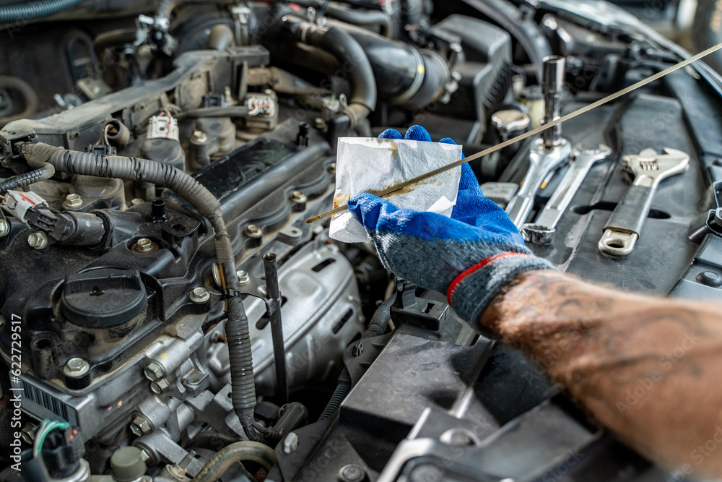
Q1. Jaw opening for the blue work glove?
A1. 10.3 centimeters

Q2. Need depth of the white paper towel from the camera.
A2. 85.0 centimeters

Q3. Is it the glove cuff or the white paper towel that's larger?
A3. The white paper towel

